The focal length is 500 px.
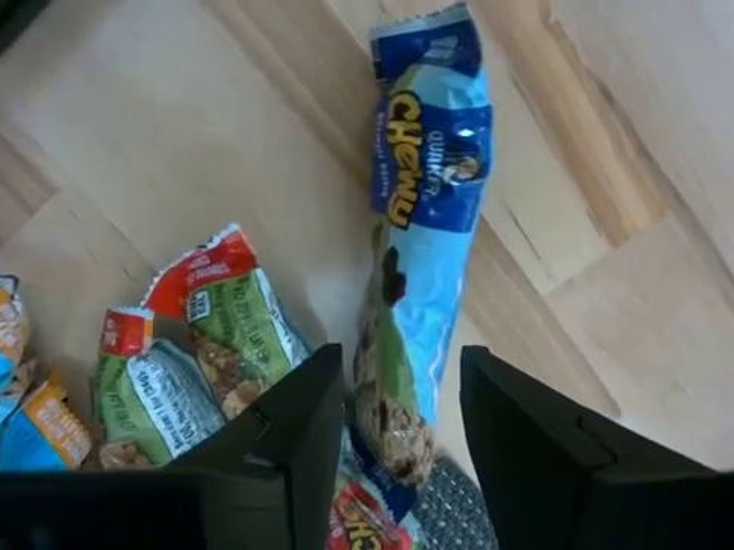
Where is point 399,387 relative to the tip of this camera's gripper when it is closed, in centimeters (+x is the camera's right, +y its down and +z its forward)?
(0.1, 1.0, 2.1)

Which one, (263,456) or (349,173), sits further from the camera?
(349,173)

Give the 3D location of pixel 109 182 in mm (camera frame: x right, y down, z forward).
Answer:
(-75, -27, 142)

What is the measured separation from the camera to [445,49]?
0.112 m

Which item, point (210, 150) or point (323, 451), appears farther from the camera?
point (210, 150)

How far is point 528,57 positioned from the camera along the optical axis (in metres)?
0.132

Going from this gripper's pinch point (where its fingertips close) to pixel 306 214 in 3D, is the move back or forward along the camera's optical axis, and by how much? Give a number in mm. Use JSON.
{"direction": "forward", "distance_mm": 36}

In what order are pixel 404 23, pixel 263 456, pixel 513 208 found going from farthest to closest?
1. pixel 513 208
2. pixel 404 23
3. pixel 263 456

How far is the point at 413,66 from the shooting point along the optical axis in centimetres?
11.8

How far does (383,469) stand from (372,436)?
1.2 centimetres

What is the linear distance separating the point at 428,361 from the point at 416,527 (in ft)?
0.232

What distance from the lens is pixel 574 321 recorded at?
155mm

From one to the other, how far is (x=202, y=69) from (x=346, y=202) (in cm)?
5.3

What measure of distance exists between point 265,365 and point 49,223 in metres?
0.081

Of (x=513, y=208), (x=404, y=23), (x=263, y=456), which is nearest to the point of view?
(x=263, y=456)

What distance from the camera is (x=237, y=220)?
0.146m

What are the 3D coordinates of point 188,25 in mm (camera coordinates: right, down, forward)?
(-47, -66, 129)

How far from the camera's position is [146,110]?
0.136 metres

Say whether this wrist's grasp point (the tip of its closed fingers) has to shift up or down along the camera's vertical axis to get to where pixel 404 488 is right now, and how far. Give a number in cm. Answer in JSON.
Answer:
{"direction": "down", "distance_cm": 4.0}

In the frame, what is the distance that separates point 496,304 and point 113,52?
5.13 inches

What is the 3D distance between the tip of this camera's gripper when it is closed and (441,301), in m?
0.024

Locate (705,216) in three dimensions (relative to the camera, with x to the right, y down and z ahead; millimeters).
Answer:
(98, -17, 145)

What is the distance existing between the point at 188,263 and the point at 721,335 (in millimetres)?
162

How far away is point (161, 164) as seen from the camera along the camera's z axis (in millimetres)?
141

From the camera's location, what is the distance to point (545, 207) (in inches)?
5.68

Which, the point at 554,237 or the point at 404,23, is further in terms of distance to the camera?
the point at 554,237

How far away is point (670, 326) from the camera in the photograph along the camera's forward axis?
0.156m
